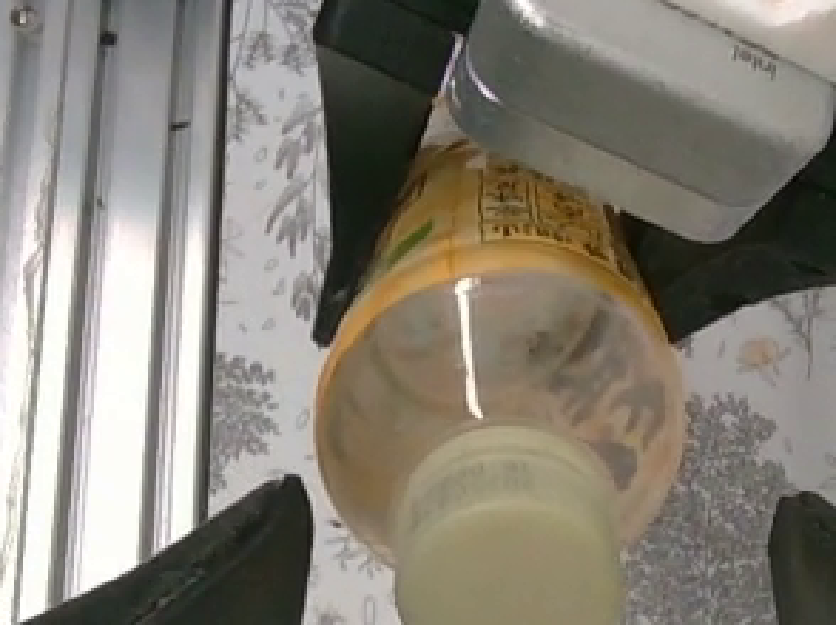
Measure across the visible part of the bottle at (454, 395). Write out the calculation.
Physical size: about 5.7 cm
Opposite edges: (336, 340), (666, 493)
Size in pixels = sqrt((666 - 336)^2 + (493 - 340)^2) = 364 px
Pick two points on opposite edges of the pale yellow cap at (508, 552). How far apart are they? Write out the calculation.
Physical size: about 2.8 cm
Opposite edges: (397, 559), (618, 547)
Size in pixels = sqrt((618 - 397)^2 + (559 - 547)^2) = 221 px
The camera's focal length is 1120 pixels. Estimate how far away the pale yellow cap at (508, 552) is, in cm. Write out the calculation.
Depth = focal length * physical size / size in pixels = 1120 * 2.8 / 221 = 14.2 cm
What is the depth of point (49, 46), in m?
0.450
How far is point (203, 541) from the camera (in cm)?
12.0
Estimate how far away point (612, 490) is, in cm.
15.2
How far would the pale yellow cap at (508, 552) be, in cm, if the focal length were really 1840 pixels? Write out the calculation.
Depth = focal length * physical size / size in pixels = 1840 * 2.8 / 221 = 23.3 cm
